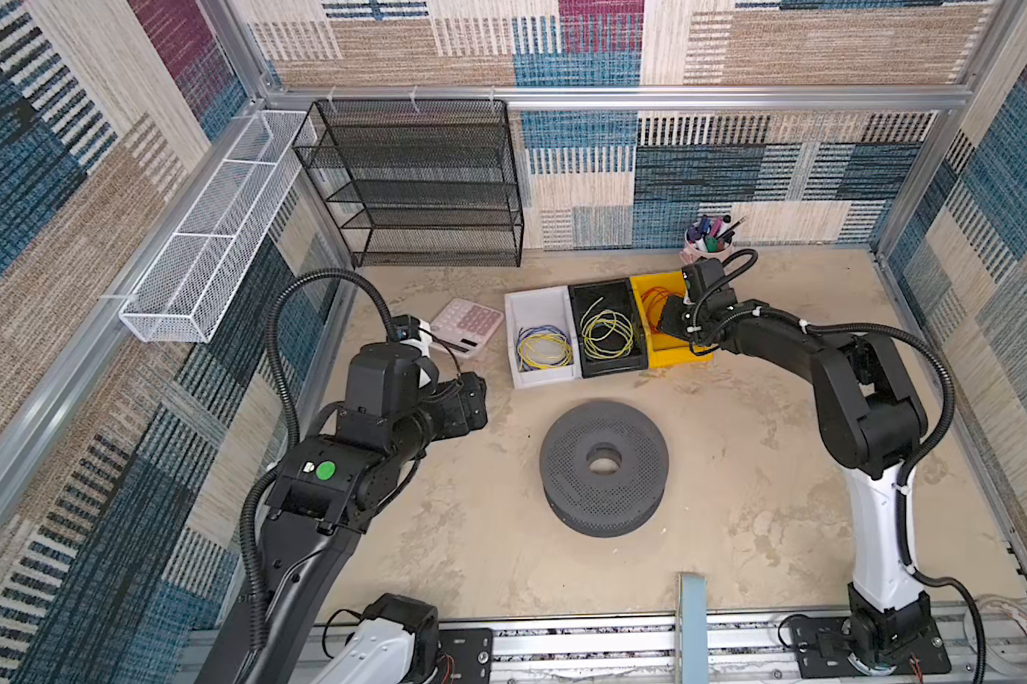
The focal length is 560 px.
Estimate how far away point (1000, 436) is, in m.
0.934
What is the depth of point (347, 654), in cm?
57.4
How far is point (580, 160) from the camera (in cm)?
110.8
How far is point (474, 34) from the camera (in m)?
0.905
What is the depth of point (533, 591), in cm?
79.9
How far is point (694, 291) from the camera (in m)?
0.869
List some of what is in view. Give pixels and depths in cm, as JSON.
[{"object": "grey cable spool", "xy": [597, 506], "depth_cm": 80.9}, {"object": "white wire mesh basket", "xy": [188, 290], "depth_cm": 71.6}, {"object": "black mesh shelf rack", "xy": [428, 182], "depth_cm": 112.5}, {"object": "aluminium base rail", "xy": [603, 672], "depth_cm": 73.7}, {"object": "blue cable coil", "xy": [550, 347], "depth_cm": 101.6}]
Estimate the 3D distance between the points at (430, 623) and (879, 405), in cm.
56.8
